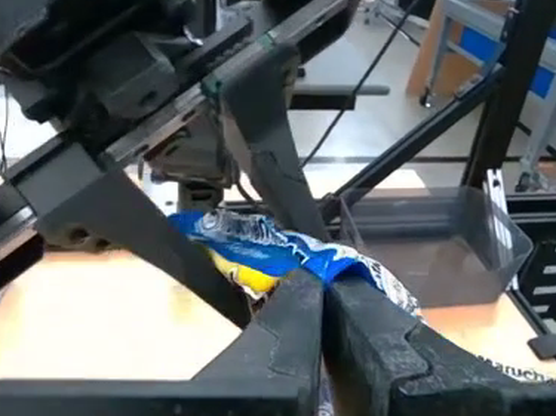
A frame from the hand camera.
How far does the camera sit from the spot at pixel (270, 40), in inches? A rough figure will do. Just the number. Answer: 6
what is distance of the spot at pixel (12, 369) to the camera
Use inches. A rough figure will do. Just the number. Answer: 17
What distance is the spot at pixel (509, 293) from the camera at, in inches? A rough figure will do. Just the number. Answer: 22
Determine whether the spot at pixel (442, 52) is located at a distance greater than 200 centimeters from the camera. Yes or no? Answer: Yes
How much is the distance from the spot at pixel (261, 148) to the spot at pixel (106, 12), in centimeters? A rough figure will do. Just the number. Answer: 6
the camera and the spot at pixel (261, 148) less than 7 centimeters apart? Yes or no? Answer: No
